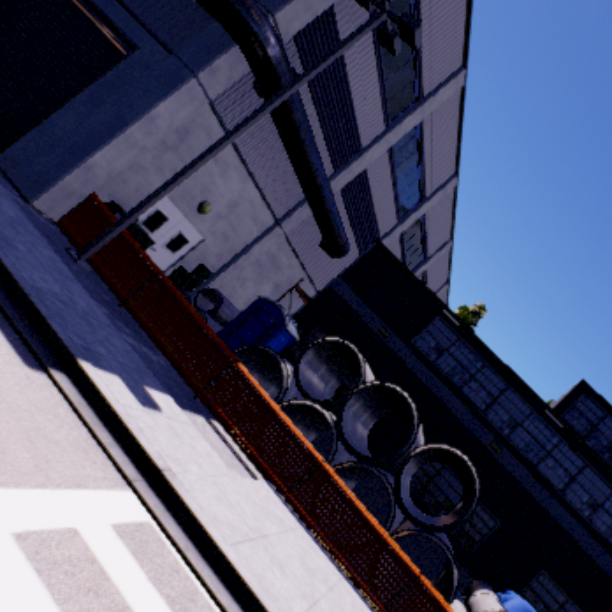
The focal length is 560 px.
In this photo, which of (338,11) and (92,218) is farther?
(338,11)

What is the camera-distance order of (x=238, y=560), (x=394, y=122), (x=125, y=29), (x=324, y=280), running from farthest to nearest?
(x=324, y=280) → (x=394, y=122) → (x=125, y=29) → (x=238, y=560)

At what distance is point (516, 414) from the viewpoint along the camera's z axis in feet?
64.6

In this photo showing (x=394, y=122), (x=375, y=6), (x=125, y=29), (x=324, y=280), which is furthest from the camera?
(x=324, y=280)

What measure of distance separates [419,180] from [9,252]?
21939 mm

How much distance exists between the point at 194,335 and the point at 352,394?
13.2ft

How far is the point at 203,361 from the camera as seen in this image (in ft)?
43.5

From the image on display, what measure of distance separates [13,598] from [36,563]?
0.49 m

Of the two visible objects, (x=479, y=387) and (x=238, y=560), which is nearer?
(x=238, y=560)

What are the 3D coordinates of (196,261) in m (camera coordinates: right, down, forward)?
(-3.70, -1.52, 20.95)

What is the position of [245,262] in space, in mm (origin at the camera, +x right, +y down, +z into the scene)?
(-2165, -1614, 22707)

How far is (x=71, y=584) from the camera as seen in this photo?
4.71m

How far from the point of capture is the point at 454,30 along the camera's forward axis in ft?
68.5

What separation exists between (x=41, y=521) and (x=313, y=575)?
540cm

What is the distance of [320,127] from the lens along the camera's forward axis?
20.0 meters

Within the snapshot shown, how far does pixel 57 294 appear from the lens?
9983mm

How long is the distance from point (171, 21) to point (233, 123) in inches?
113

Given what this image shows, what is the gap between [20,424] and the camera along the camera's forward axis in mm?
6166

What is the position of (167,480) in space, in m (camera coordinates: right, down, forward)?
(-1.68, 2.23, 7.34)

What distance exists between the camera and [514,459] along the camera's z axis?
19.1 m

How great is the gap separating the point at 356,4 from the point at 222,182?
661cm

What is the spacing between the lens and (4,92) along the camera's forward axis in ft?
54.9

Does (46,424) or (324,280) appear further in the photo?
(324,280)
